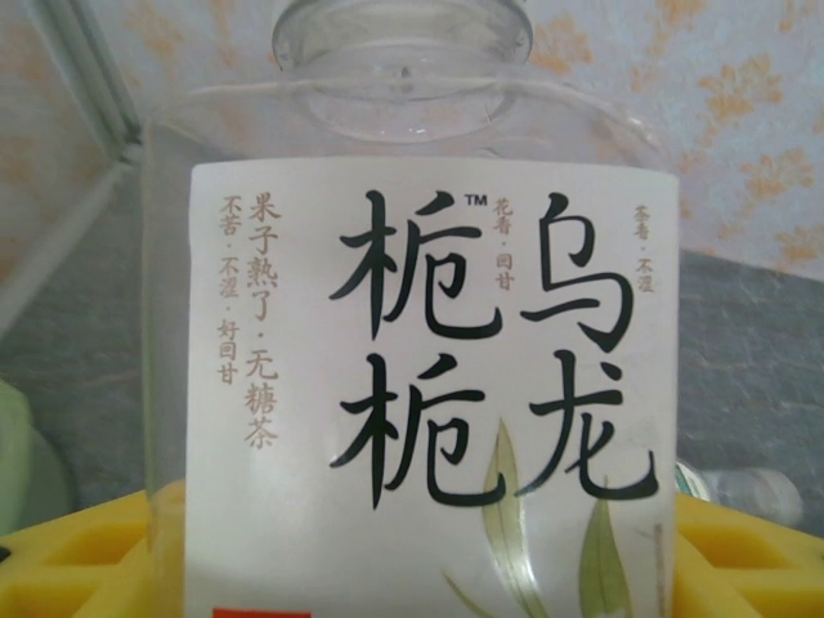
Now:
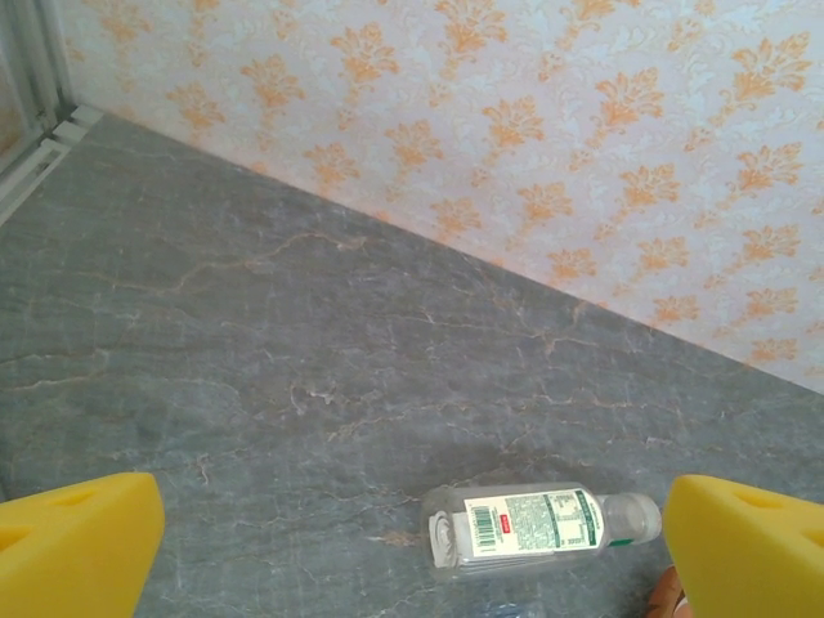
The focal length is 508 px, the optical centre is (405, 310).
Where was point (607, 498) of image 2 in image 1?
[723, 476]
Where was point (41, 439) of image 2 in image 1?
[108, 430]
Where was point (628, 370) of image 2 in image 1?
[748, 323]
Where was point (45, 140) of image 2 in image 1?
[116, 164]
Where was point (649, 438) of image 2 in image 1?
[782, 403]
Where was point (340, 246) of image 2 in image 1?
hidden
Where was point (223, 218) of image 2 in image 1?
hidden
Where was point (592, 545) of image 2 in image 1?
hidden
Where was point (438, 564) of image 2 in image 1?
hidden
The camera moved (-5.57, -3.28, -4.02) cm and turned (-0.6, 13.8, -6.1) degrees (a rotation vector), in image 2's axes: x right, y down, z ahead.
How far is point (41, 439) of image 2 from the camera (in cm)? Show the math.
In image 1: (108, 430)
Lens distortion: small
With the camera's turn undone = (108, 430) rotated by (0.6, -13.8, 6.1) degrees = (-101, 402)
Shift in x = -101 - 41 = -142 px
Pixels from centre = -101 - 405 = -506 px
Depth = (focal length × move right - pixels from centre × move ahead) / shift = (508 × (-5.57) - (-506) × (-4.02)) / (-142) = (-2829.56 - 2034.12) / (-142) = -4863.68 / (-142) = 34.3 cm
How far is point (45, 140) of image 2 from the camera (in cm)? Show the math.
In image 1: (116, 164)
Lens distortion: small
With the camera's turn undone = (116, 164) rotated by (0.6, -13.8, 6.1) degrees = (-54, 86)
Shift in x = -54 - 45 = -99 px
Pixels from centre = -54 - 405 = -459 px
Depth = (focal length × move right - pixels from centre × move ahead) / shift = (508 × (-5.57) - (-459) × (-4.02)) / (-99) = (-2829.56 - 1845.18) / (-99) = -4674.74 / (-99) = 47.2 cm
